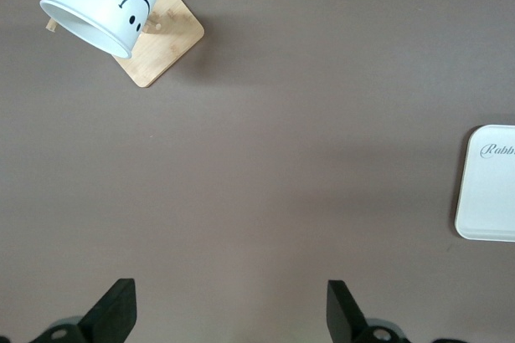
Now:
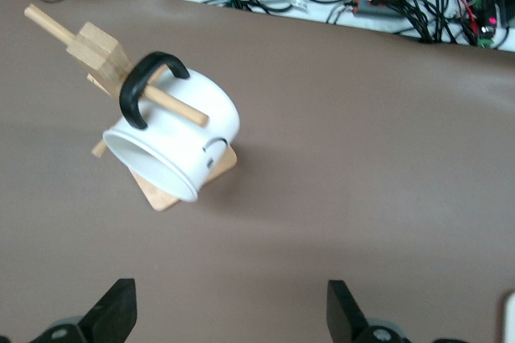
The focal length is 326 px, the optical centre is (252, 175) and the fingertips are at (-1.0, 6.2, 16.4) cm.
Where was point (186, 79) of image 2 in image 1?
out of view
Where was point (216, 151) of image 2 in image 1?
[136, 9]
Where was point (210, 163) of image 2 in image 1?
[132, 20]
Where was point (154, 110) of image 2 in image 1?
out of view
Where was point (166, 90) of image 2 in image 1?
out of view
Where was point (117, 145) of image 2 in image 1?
[59, 15]
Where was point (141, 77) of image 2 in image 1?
out of view
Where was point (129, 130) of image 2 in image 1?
out of view
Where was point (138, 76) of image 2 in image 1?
out of view
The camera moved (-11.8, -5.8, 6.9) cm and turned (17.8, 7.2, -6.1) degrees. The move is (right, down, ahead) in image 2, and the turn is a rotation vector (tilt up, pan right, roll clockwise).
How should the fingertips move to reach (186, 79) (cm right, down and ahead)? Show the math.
In image 1: out of view, so can't triangulate
Depth ≈ 27.0 cm
Right of the camera = (x − centre x) × depth / focal length = (186 − 252) × 27.0 / 326 = -5.5 cm
Down from the camera = (y − centre y) × depth / focal length = (79 − 175) × 27.0 / 326 = -8.0 cm
From the fingertips = (right, down, depth) − fingertips = (-5.5, -8.0, 27.0) − (-1.0, 6.2, 16.4) = (-4.5, -14.2, 10.6) cm
If I closed now, would that point be between the fingertips? no
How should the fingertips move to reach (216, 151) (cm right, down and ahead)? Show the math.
In image 1: (136, 9)
Lens distortion: small
Without the rotation = (136, 9) rotated by (-17.8, -7.2, 6.1) degrees = (115, 105)
Parallax in x = 115 − 216 = -101 px
Pixels from centre = 115 − 252 = -137 px
Depth = (focal length × move right − pixels from centre × move ahead) / parallax = (326 × (-11.8) − (-137) × 6.9) / (-101) = (-3846.8 − (-945.3)) / (-101) = -2901.5 / (-101) = 28.7 cm
Right of the camera = (x − centre x) × depth / focal length = (216 − 252) × 28.7 / 326 = -3.2 cm
Down from the camera = (y − centre y) × depth / focal length = (151 − 175) × 28.7 / 326 = -2.1 cm
From the fingertips = (right, down, depth) − fingertips = (-3.2, -2.1, 28.7) − (-1.0, 6.2, 16.4) = (-2.2, -8.3, 12.3) cm
If I closed now, would that point be between the fingertips? no
